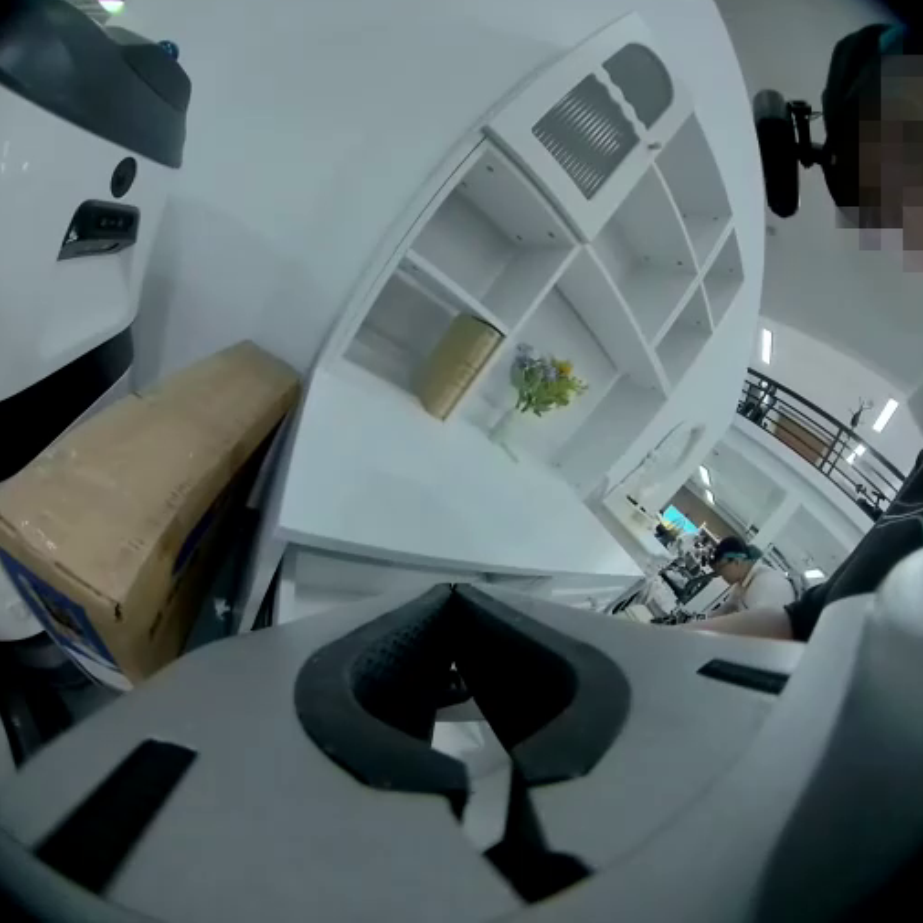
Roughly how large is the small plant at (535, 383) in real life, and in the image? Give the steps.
Physical size ~ 21.0 cm
Edge pixels: (509, 374), (573, 398)
Apparent size = sqrt((573 - 509)**2 + (398 - 374)**2) = 68 px
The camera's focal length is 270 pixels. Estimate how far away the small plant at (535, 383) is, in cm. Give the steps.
Distance from the camera = focal length * physical size / apparent size = 270 * 21.0 / 68 = 83.4 cm
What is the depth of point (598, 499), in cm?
153.5
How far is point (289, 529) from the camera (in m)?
0.19
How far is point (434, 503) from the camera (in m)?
0.35
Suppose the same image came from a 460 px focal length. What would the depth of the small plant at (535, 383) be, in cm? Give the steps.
Distance from the camera = focal length * physical size / apparent size = 460 * 21.0 / 68 = 142.1 cm
